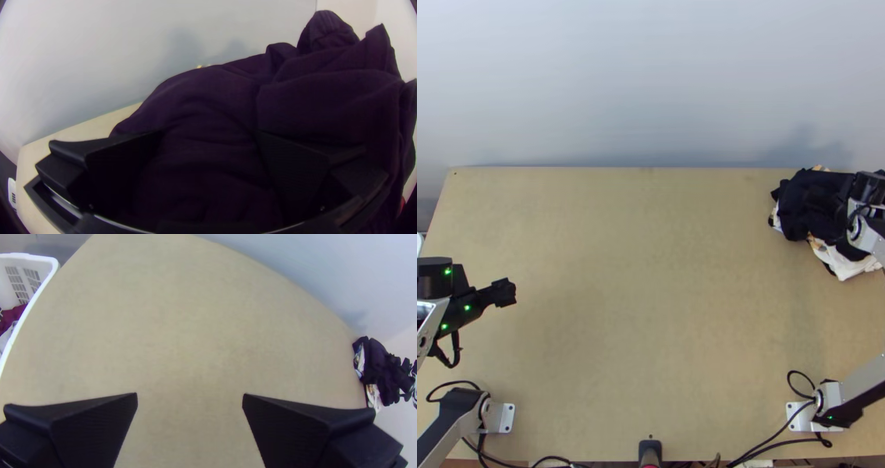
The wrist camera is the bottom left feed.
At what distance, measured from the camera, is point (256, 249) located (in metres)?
0.472

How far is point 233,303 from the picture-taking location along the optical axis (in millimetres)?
373

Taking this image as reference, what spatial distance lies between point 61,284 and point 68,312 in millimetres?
76

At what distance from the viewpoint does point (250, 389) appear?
309 mm

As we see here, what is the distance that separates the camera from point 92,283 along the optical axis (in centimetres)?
27.2

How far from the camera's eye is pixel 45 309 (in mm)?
218

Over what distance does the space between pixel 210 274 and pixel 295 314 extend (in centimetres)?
25.6

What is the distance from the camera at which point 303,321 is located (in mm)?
457

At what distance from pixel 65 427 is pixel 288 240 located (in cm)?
59.5

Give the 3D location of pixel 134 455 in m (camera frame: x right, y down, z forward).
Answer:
(-0.100, 0.147, 0.202)

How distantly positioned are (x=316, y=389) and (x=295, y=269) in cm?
38.9

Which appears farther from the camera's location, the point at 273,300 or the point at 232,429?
the point at 273,300

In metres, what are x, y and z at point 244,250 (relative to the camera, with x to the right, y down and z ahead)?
(0.116, -0.306, 0.482)

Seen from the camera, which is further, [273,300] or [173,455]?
[273,300]

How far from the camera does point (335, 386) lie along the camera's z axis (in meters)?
0.423

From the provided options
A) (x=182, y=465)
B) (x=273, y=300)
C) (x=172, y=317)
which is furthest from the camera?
(x=273, y=300)

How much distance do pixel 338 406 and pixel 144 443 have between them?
20.11 inches

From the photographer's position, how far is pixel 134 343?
263 millimetres

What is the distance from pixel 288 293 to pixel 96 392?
535 millimetres

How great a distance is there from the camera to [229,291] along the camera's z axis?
0.384 metres

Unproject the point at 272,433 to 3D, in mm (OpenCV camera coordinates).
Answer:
(32, 40, 77)

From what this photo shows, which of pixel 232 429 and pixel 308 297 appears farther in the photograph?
pixel 308 297

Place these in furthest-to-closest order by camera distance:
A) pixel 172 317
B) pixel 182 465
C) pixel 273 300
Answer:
pixel 273 300
pixel 172 317
pixel 182 465
